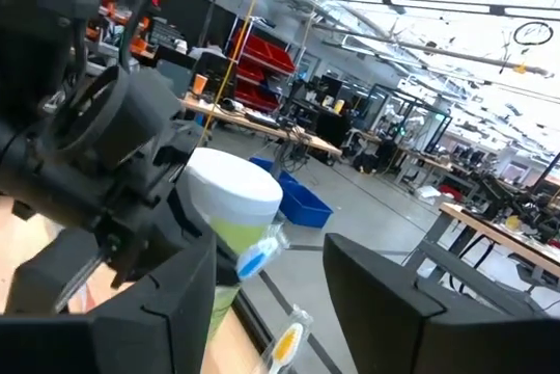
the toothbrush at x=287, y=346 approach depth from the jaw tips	4 in.
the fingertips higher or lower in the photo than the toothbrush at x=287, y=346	Higher.
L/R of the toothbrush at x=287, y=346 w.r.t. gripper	Right.
